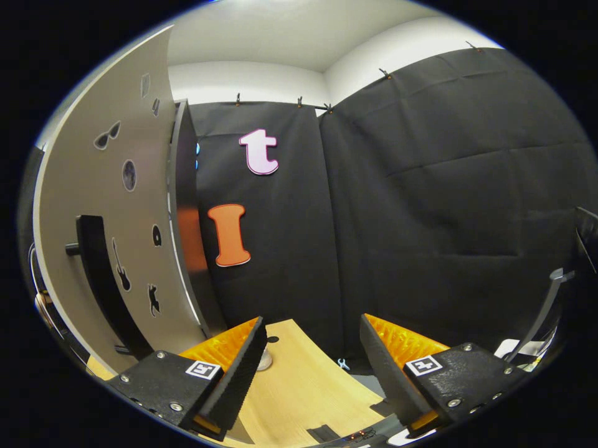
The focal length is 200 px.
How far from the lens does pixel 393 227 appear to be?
2.228ft

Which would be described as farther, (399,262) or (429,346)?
(399,262)

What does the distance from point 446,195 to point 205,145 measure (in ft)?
3.139

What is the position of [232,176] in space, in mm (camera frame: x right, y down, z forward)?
(-285, -231, 793)

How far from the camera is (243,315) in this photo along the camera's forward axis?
2.610 ft

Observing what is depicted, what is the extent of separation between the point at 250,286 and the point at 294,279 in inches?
7.97

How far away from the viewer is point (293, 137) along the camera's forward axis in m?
0.894

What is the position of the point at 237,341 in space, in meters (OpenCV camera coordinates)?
(-0.040, 0.082, 0.099)

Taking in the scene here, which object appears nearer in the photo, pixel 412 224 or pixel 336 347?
pixel 412 224

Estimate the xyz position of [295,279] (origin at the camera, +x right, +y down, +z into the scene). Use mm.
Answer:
(-18, 287, 878)

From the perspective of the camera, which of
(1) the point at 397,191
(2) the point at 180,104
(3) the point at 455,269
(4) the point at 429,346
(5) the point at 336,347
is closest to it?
(4) the point at 429,346

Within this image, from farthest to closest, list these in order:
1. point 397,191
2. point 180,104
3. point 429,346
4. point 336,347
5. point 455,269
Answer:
point 336,347 > point 397,191 > point 455,269 > point 180,104 > point 429,346

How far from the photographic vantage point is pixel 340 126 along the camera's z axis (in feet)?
2.877

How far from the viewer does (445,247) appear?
51.0cm

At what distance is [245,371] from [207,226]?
30.10 inches

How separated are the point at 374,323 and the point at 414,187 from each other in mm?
623

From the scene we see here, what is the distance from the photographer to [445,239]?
510 mm

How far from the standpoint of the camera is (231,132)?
31.09 inches

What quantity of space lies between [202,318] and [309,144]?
929mm

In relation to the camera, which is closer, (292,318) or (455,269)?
(455,269)

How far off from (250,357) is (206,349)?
0.088 feet

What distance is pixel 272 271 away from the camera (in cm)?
84.6

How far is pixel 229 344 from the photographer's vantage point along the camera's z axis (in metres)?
0.093
